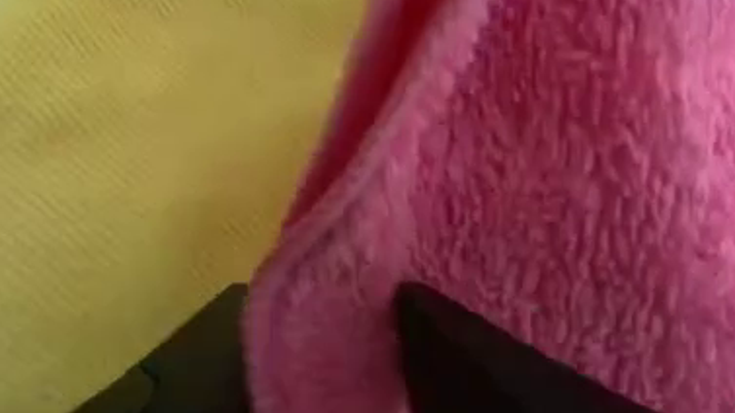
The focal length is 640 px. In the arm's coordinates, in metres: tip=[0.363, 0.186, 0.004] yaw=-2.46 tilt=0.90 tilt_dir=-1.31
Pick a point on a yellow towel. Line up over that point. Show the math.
Yellow towel: pixel (28, 154)
Spot straight below the gripper: (336, 305)
Gap right in the image ≈ -0.053 m
Gap up in the image ≈ 0.021 m
Image right, in the arm's axes = (cos(yaw), sin(yaw)) = (cos(-2.46), sin(-2.46)) = (-0.777, -0.630)
Image up, in the arm's axes = (-sin(yaw), cos(yaw)) = (0.630, -0.777)
Move = gap right * image right + gap up * image up = -0.053 * (-0.777, -0.630) + 0.021 * (0.630, -0.777) = (0.054, 0.017) m
New position = tip + move = (0.363, 0.186) + (0.054, 0.017) = (0.417, 0.203) m
Length of the move = sqrt(0.054^2 + 0.017^2) = 0.057 m
Lined up already (within 0.02 m)? 0.057 >= 0.02, so no
